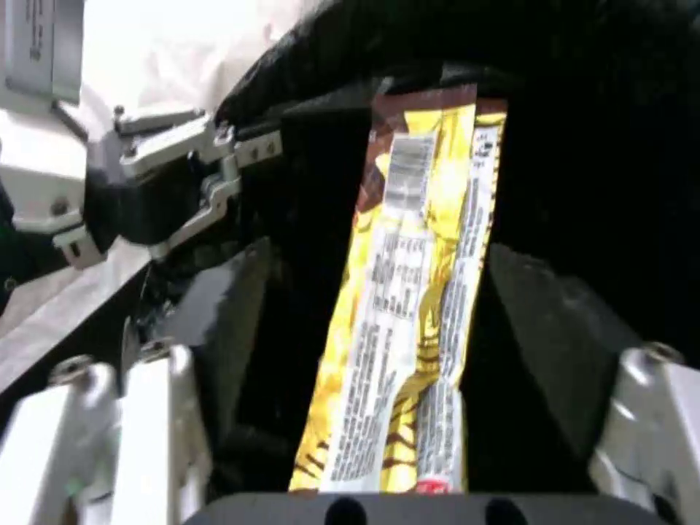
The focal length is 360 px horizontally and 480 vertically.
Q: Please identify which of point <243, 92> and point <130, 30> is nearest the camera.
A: point <243, 92>
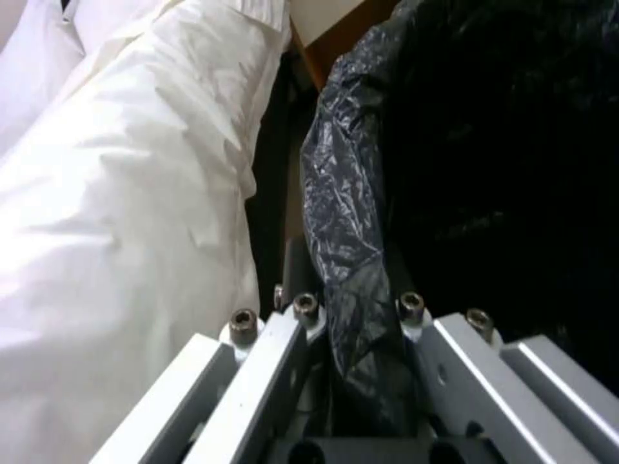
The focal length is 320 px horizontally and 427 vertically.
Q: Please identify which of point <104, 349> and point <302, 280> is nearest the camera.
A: point <302, 280>
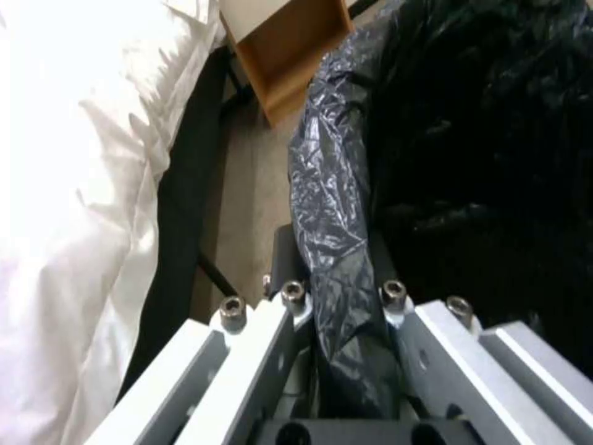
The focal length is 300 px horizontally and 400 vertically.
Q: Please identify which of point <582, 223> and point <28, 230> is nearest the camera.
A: point <582, 223>
